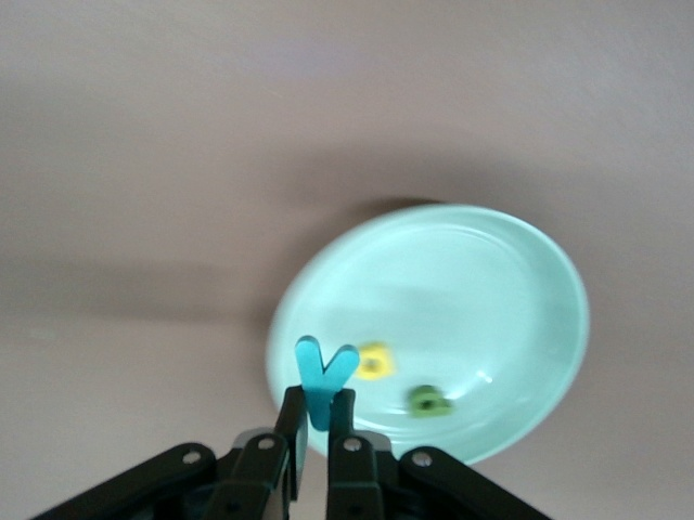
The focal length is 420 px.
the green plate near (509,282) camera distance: 0.265 metres.
